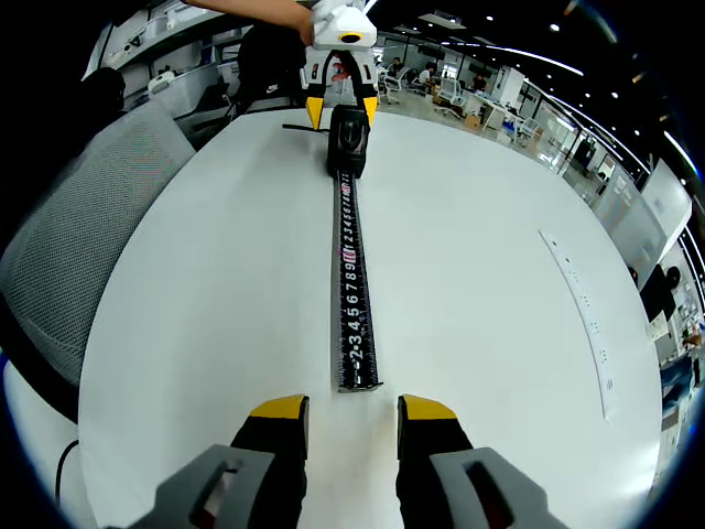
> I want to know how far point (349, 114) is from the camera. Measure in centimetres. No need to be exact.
approx. 22 centimetres
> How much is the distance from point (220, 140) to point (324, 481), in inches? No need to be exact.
approx. 21 inches
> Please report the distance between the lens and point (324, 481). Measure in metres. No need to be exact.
approx. 0.10 metres
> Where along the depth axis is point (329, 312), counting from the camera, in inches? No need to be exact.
approx. 6 inches
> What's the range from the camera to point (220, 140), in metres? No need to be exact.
approx. 0.35 metres
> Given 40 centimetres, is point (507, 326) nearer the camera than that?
yes
